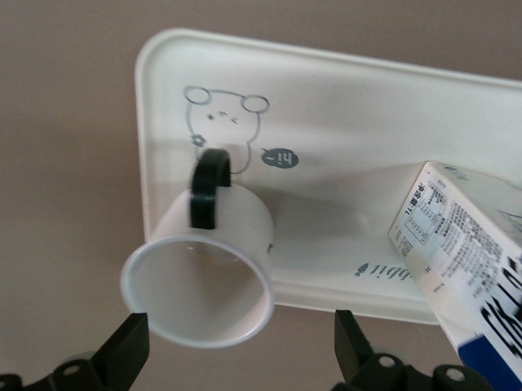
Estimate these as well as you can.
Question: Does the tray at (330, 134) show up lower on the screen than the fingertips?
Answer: No

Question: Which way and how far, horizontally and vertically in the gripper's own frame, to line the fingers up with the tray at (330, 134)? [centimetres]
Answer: 5.9 cm right; 10.3 cm up

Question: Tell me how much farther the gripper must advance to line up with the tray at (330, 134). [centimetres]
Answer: 7.6 cm

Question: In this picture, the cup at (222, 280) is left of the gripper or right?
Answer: Left

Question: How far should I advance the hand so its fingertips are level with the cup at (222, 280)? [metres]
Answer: 0.102 m

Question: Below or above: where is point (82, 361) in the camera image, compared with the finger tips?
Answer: Below

